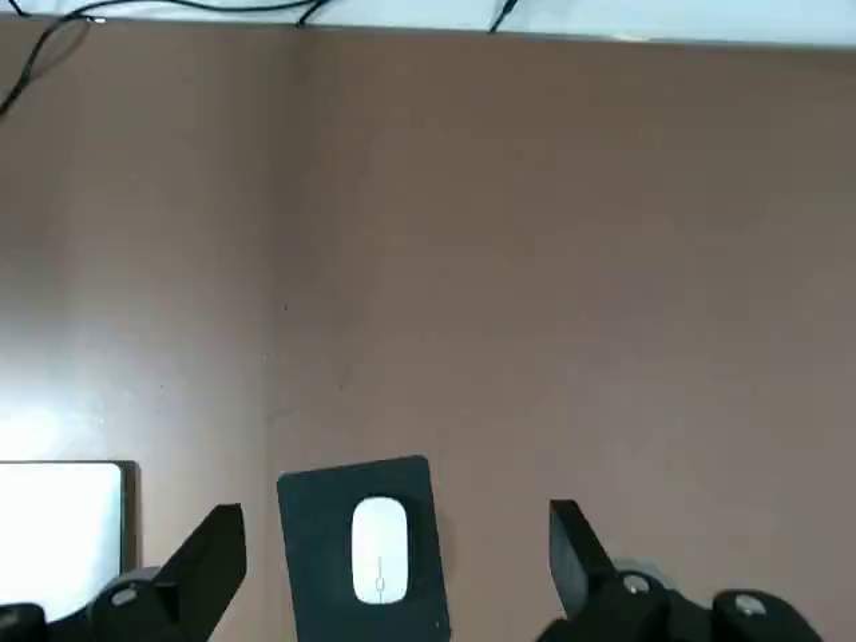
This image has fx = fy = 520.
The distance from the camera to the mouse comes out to 516mm.
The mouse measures 56mm across.
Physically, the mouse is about 106mm in length.
